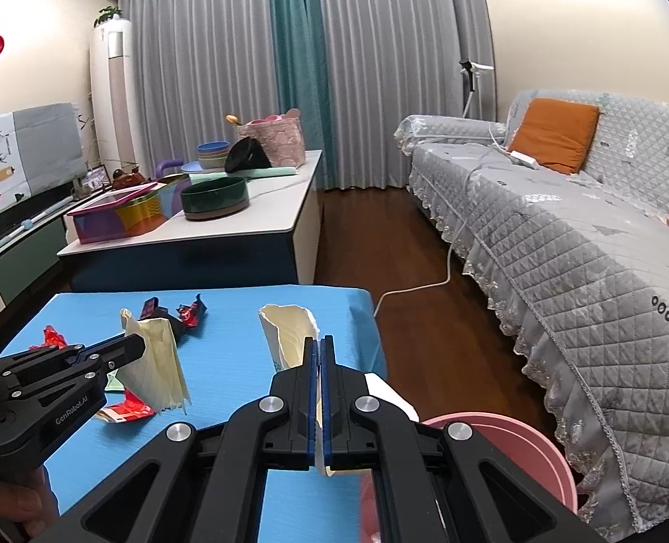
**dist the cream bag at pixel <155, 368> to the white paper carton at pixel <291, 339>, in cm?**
14.5 cm

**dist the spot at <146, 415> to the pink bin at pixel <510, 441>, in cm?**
42.4 cm

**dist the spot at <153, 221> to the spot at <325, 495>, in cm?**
55.9 cm

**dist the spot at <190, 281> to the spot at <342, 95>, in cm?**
196.4 cm

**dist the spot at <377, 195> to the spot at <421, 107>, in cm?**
80.0 cm

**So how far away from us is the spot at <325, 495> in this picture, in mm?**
199 mm

